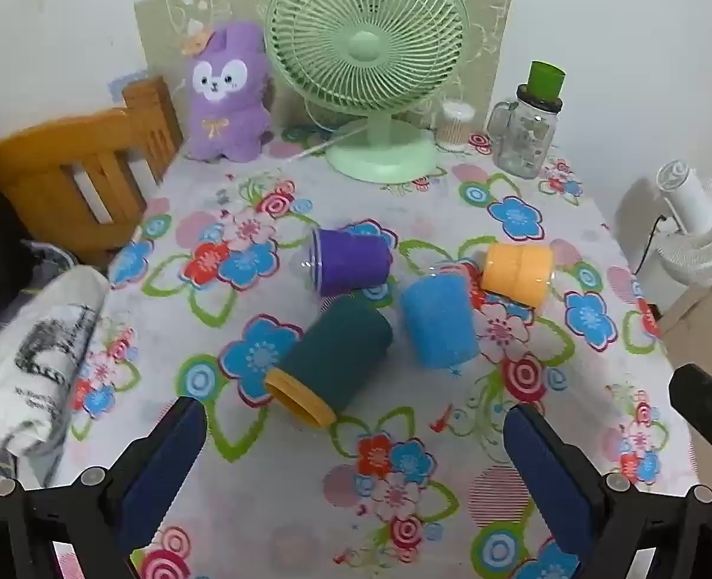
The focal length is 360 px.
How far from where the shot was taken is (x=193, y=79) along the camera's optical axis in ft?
1.444

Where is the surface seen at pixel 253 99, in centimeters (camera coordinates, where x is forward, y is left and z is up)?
(47.1, 15.2, 28.3)

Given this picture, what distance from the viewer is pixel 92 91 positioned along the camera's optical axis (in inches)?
18.28

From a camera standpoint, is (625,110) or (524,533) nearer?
(524,533)

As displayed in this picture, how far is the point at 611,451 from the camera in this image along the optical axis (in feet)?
0.892

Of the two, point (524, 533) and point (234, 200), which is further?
point (234, 200)

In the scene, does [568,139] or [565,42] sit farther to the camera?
[568,139]

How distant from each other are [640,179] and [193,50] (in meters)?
0.986

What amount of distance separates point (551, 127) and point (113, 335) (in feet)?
2.131

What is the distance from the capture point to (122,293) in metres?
0.378

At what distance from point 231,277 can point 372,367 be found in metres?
0.195

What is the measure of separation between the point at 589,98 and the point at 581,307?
0.457 meters

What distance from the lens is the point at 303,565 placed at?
0.741 feet

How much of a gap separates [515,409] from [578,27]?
0.669 metres

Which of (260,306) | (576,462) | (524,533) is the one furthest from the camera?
(260,306)

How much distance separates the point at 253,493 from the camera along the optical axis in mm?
260

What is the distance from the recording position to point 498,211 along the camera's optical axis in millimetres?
469

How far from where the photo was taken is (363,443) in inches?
11.45

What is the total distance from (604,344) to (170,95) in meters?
0.752

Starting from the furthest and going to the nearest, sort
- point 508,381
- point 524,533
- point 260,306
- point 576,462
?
point 260,306
point 508,381
point 524,533
point 576,462

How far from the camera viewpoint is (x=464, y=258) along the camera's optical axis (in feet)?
1.368

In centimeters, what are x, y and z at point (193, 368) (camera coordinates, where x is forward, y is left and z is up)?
(32.7, 16.1, -7.8)

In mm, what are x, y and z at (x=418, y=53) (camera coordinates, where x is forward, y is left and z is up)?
(307, -64, 240)
